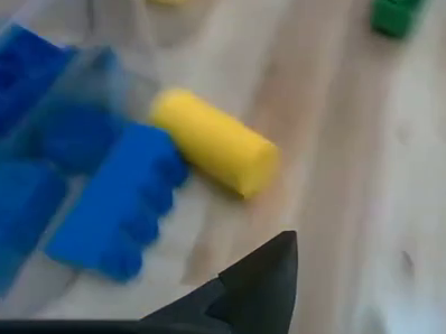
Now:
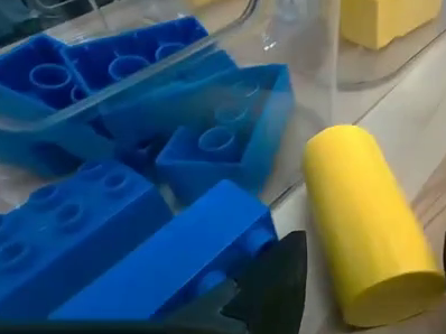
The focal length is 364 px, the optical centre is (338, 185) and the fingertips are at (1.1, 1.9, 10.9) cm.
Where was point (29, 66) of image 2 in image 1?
out of view
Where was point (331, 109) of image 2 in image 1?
[156, 70]
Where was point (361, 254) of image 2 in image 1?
[234, 156]
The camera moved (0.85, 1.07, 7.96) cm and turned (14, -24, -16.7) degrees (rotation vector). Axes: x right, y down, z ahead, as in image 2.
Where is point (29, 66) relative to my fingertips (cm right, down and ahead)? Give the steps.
In image 1: out of view, so can't triangulate
Estimated depth ≈ 13.8 cm
Right of the camera ≈ -11.9 cm
Down from the camera ≈ -4.6 cm
From the fingertips = (right, down, depth) - fingertips = (-11.9, -4.6, 13.8) - (1.1, 1.9, 10.9) = (-13.0, -6.5, 2.9) cm
Would the fingertips close on that exact spot? no
